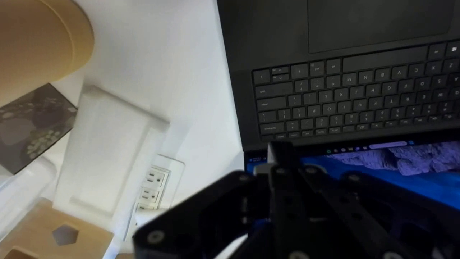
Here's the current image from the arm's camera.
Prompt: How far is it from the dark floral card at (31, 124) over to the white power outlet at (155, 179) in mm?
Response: about 175 millimeters

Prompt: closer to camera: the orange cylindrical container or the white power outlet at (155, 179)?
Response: the orange cylindrical container

